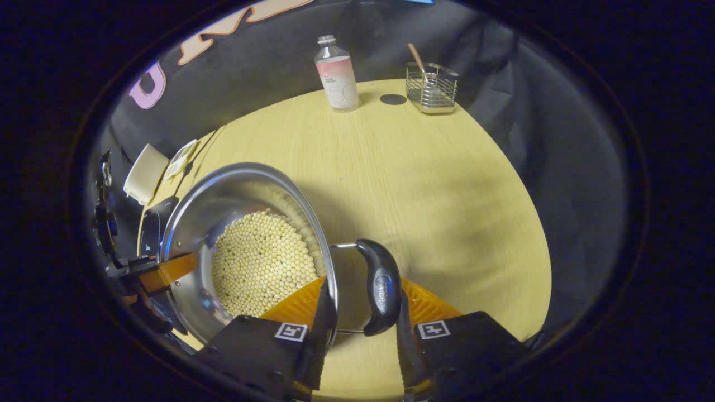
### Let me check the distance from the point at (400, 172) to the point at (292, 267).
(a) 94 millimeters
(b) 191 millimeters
(b) 191 millimeters

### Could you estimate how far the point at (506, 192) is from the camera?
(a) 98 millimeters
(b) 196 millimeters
(b) 196 millimeters

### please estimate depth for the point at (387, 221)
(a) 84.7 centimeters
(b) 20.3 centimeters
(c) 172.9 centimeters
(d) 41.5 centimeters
(b) 20.3 centimeters

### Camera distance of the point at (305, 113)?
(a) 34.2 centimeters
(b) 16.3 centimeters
(a) 34.2 centimeters

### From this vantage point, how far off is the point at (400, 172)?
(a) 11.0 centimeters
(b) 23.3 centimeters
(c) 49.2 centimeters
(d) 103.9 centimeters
(b) 23.3 centimeters

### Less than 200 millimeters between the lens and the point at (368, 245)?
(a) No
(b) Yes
(b) Yes

